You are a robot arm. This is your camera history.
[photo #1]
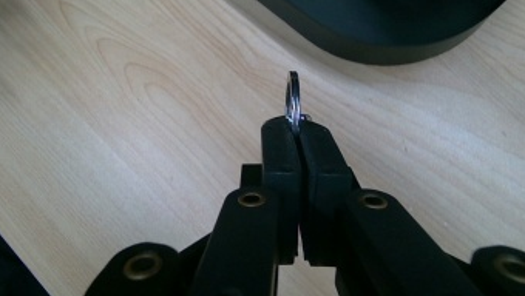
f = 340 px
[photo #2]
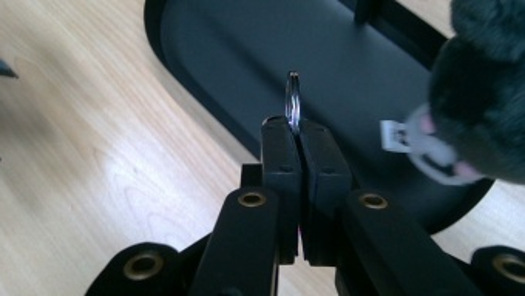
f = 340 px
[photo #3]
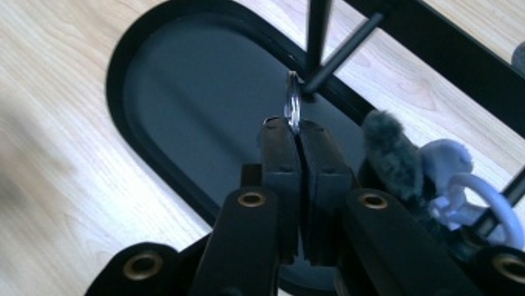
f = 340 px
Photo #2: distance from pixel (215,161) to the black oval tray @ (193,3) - 14.3 cm.
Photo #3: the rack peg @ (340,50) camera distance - 10.9 cm.
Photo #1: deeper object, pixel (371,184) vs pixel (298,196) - Pixel (371,184).
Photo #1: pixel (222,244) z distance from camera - 6.1 cm.
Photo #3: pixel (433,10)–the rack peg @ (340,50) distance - 2.9 cm.
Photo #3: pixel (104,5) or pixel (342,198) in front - Pixel (342,198).
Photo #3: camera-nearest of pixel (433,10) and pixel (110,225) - Pixel (433,10).
